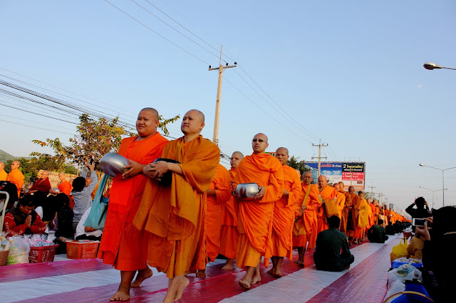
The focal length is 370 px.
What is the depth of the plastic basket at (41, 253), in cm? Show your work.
Endpoints: (28, 254), (55, 253)
Real span ≈ 35.1 cm
Apparent span = √((55 - 28)² + (254 - 253)²) = 27 px
Distance = focal length × real span / apparent span = 370 × 35.1 / 27 = 481.0 cm
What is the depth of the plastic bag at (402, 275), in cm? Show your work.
Endpoints: (387, 279), (421, 272)
Real span ≈ 31.8 cm
Apparent span = √((421 - 387)² + (279 - 272)²) = 35 px
Distance = focal length × real span / apparent span = 370 × 31.8 / 35 = 336.2 cm
